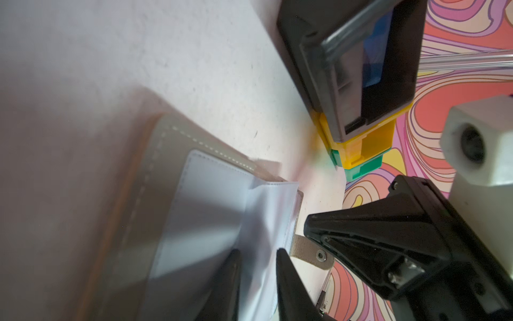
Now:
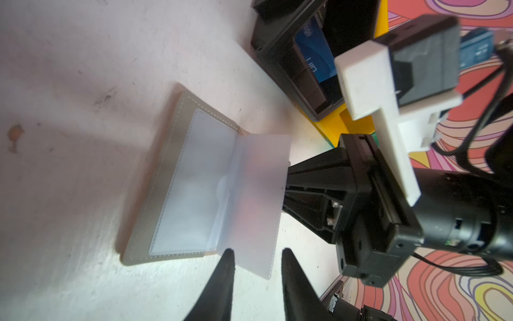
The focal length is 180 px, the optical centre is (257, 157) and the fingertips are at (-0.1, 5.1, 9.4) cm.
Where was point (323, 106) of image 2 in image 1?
[354, 126]
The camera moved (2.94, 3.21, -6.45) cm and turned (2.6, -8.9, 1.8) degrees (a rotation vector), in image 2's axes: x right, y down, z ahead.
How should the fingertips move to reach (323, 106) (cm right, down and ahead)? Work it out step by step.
Same point in image 1: (354, 126)
Lens distortion: small
With the camera's turn undone = (354, 126) rotated by (-2.6, 8.9, -1.8) degrees = (392, 128)
Disparity in x = 392 - 323 = 69 px
Pixels from centre = 392 - 257 = 135 px
Depth = (focal length * move right - pixels from centre * move ahead) / disparity = (180 * 2.94 - 135 * (-6.45)) / 69 = (529.2 - (-870.75)) / 69 = 1399.95 / 69 = 20.3 cm
Right of the camera ~ 7.4 cm
Down from the camera ~ -5.4 cm
From the fingertips = (right, down, depth) - fingertips = (7.4, -5.4, 20.3) - (-0.1, 5.1, 9.4) = (7.5, -10.5, 10.9) cm
Between the fingers? no
